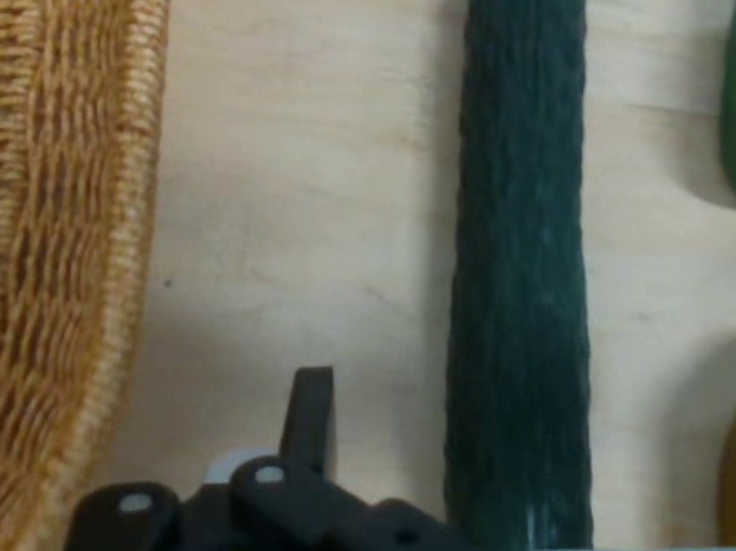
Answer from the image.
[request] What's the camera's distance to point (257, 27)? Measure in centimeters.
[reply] 32 centimeters.
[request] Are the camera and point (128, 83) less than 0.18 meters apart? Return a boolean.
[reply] False
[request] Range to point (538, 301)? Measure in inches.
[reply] 11 inches.
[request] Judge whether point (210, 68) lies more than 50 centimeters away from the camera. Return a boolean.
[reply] False
